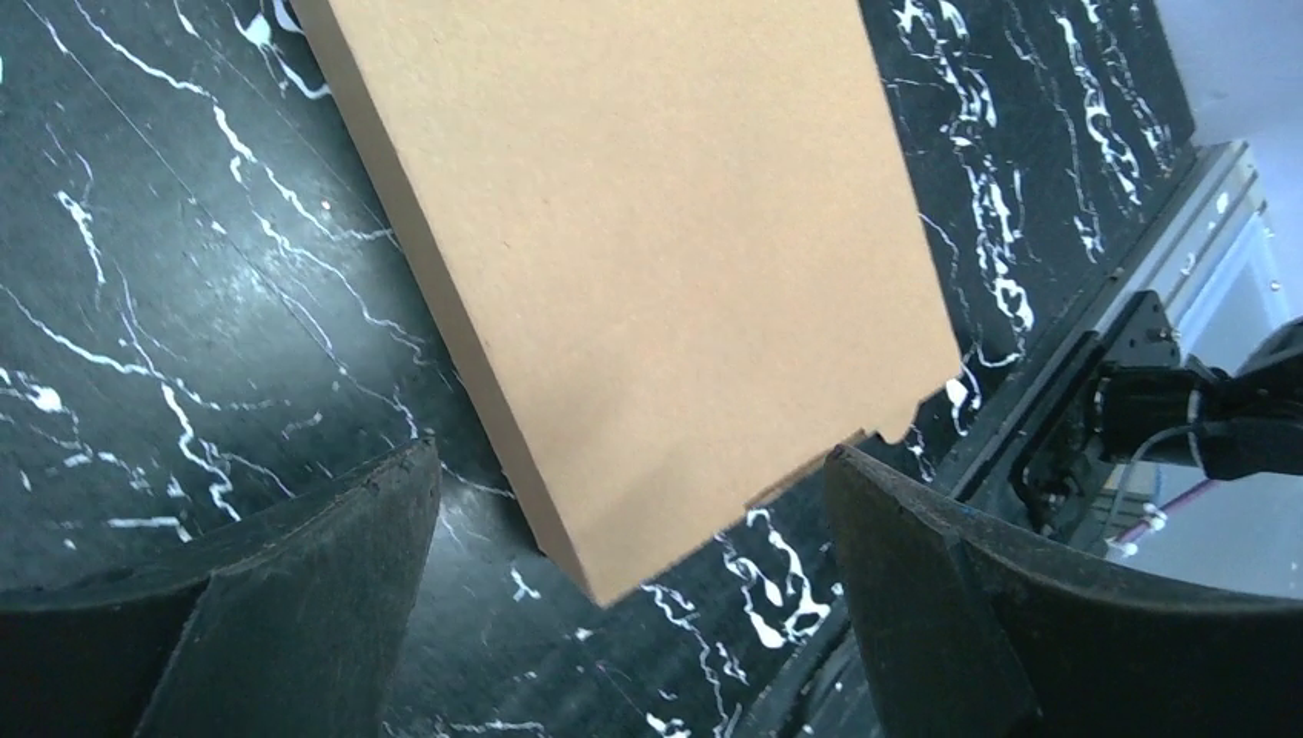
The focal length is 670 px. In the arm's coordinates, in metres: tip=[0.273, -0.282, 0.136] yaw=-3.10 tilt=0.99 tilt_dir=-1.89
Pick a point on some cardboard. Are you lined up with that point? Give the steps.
Cardboard: pixel (630, 154)
Going straight down, the gripper lands at: (541, 438)
Gap right in the image ~ 0.027 m
Gap up in the image ~ 0.088 m
Image right, in the arm's axes = (cos(yaw), sin(yaw)) = (cos(-3.10), sin(-3.10)) = (-0.999, -0.042)
Image up, in the arm's axes = (-sin(yaw), cos(yaw)) = (0.042, -0.999)
Move = gap right * image right + gap up * image up = 0.027 * (-0.999, -0.042) + 0.088 * (0.042, -0.999) = (-0.023, -0.089) m
Target = tip + move = (0.273, -0.282) + (-0.023, -0.089) = (0.250, -0.371) m
Length of the move = sqrt((-0.023)**2 + (-0.089)**2) = 0.092 m
Lined up (within 0.02 m)? 0.092 >= 0.02, so no
